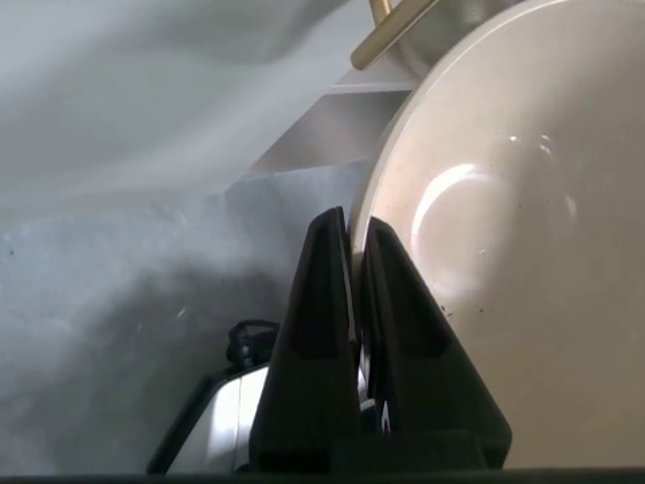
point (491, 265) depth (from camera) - 0.189 metres
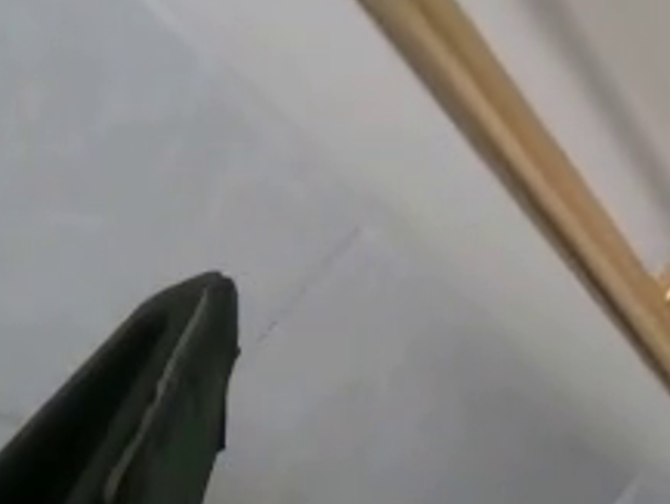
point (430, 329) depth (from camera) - 0.691 metres
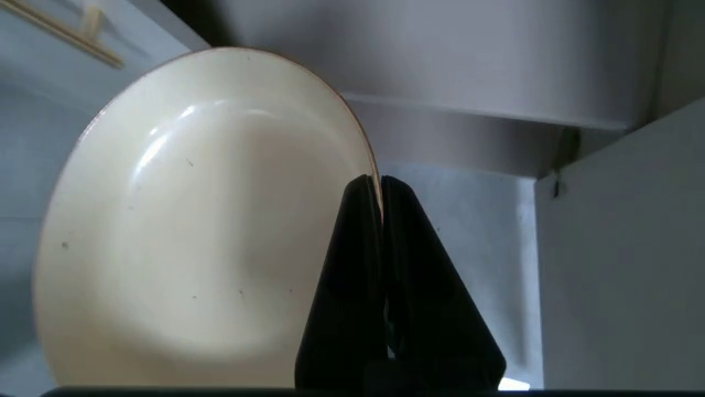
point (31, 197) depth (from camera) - 0.586 metres
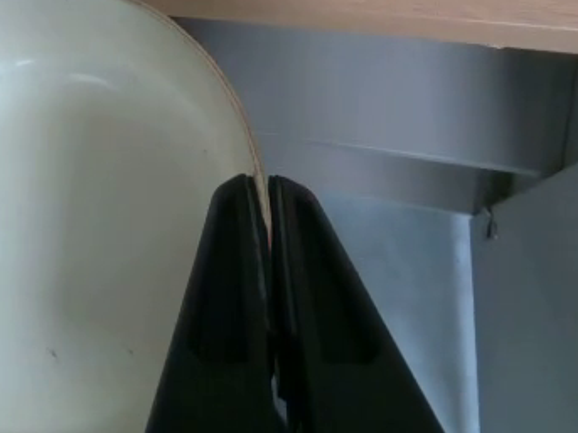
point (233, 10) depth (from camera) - 0.213 metres
